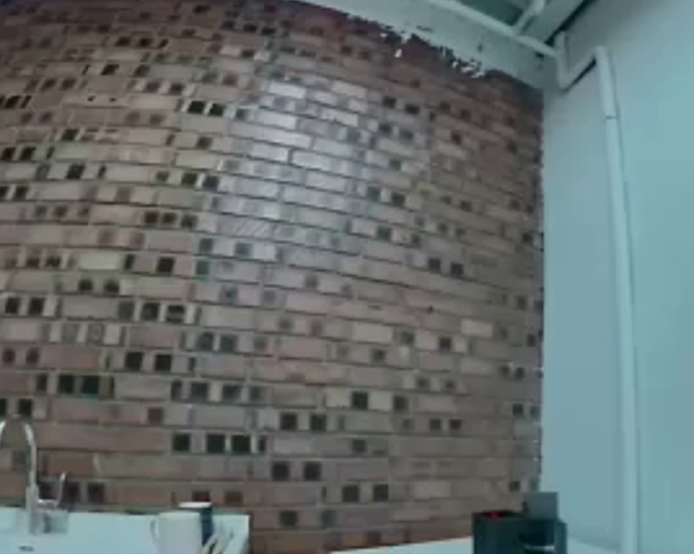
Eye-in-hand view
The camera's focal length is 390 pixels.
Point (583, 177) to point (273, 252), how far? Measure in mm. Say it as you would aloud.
Nine hundred twenty-two millimetres.
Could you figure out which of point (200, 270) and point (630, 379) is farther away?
Point (200, 270).
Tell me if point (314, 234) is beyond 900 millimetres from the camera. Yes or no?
Yes.
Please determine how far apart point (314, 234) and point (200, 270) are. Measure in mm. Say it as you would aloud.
Two hundred ninety-six millimetres.
